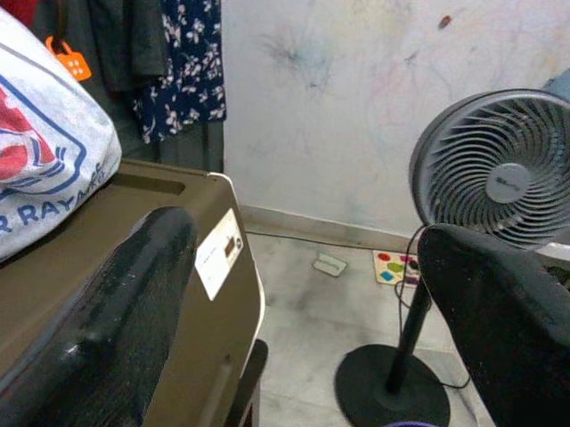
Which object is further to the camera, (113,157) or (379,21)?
(379,21)

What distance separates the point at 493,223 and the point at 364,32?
2.705ft

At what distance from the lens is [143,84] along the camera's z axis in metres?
0.826

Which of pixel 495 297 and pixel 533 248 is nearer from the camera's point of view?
pixel 495 297

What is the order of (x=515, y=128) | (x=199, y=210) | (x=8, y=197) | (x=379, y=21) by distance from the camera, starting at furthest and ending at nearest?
(x=379, y=21)
(x=515, y=128)
(x=199, y=210)
(x=8, y=197)

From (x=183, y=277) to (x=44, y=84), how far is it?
30.9 centimetres

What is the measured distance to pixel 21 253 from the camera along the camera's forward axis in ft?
0.967

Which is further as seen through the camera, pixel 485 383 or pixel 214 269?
pixel 214 269

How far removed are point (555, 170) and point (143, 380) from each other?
2.093 feet

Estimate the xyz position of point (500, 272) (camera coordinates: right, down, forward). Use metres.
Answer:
(0.041, 0.011, 0.070)

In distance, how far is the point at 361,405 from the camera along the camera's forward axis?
87.3 centimetres

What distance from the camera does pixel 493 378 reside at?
71 mm

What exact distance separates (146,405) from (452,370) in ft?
3.620

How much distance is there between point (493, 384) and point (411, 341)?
0.824 metres

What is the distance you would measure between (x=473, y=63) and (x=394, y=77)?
0.779 feet

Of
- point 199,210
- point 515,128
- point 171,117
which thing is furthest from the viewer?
point 171,117

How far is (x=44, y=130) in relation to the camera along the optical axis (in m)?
0.288

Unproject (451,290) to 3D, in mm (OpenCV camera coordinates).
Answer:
(39, 18, 87)

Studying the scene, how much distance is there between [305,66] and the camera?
1226 mm

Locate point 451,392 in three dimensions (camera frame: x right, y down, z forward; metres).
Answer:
(0.424, 0.462, 0.933)

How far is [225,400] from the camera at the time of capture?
0.352 m

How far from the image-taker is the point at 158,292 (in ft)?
0.237

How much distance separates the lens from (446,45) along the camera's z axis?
43.61 inches
